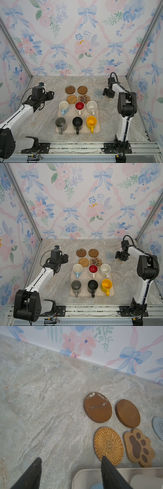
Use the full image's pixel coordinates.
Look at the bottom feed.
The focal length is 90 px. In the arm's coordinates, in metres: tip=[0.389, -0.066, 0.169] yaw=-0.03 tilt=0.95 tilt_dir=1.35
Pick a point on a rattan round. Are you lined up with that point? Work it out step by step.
Rattan round: pixel (108, 445)
Spot straight below the gripper: (52, 460)
Error right in the picture ≈ 0.171 m
Error up in the picture ≈ 0.035 m
Picture right, in the arm's axes = (cos(yaw), sin(yaw)) = (cos(-0.03), sin(-0.03)) = (1.000, -0.030)
Picture up, in the arm's axes = (-sin(yaw), cos(yaw)) = (0.030, 1.000)
Move = error right * picture right + error up * picture up = 0.171 * (1.000, -0.030) + 0.035 * (0.030, 1.000) = (0.172, 0.030) m
Goal = tip + move = (0.389, -0.066) + (0.172, 0.030) = (0.561, -0.036) m
Distance to move = sqrt(0.172^2 + 0.030^2) = 0.175 m
Lined up (within 0.02 m)? 0.175 >= 0.02, so no
